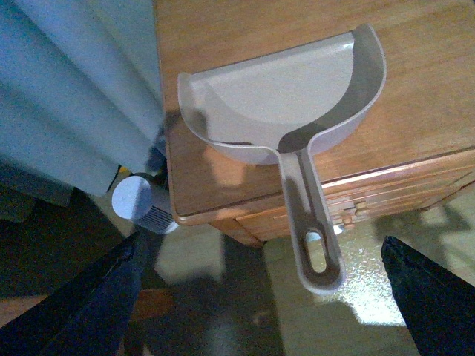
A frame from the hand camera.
Counting everything to the gripper's right as seen by the camera, is the handle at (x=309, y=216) one of the things counted?
yes
If only the left half of the picture were blacked out, would the handle be mostly blacked out too?
no
Suppose a radar at the camera lens pinged once. Would the echo off the handle arrive after the echo off the dustpan?
no
